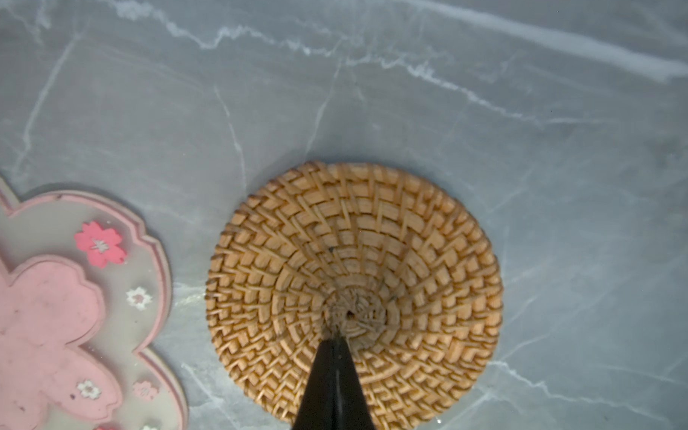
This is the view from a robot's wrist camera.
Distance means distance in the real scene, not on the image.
The vector from pixel (178, 404) to pixel (324, 343) has a length of 7.8 centimeters.
In this image, the depth of pixel (530, 332) is roughly 10.2 centimeters.
Comparing pixel (239, 132) and pixel (178, 404), the more distant object is pixel (178, 404).
Along the camera's viewing axis, pixel (149, 354) is 10.5 centimeters out.
In camera coordinates, pixel (324, 343) has a depth of 9.0 centimeters.
The camera is separated from pixel (82, 264) by 9.4 centimeters.
The depth of pixel (285, 242) is 8.6 centimeters.
The estimated distance from pixel (530, 332) to pixel (285, 242) is 9.9 centimeters.
